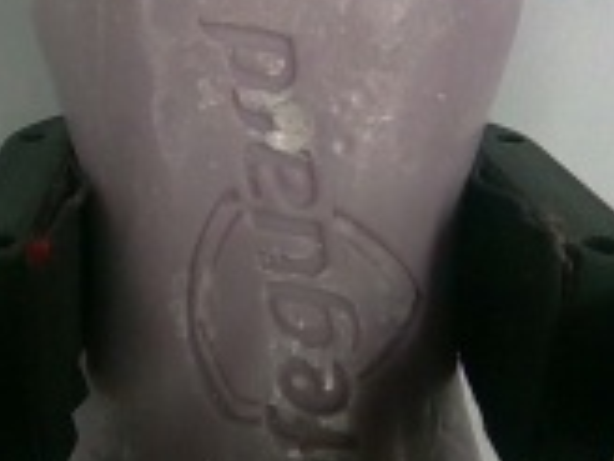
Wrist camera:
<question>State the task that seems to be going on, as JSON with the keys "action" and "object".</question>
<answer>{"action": "grasping or holding", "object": "soap bar"}</answer>
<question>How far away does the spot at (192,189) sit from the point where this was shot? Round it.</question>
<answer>roughly 0.08 m</answer>
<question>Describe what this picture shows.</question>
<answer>A close-up of a pale purple soap bar with a partly visible brand name and shield outline on it, sitting between two dark gripper fingers.</answer>
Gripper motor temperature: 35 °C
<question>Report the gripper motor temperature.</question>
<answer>35 °C</answer>
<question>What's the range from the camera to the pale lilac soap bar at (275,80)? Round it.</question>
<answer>roughly 0.08 m</answer>
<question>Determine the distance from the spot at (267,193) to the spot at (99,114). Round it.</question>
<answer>roughly 0.02 m</answer>
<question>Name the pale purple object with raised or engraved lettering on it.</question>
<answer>a bar of soap</answer>
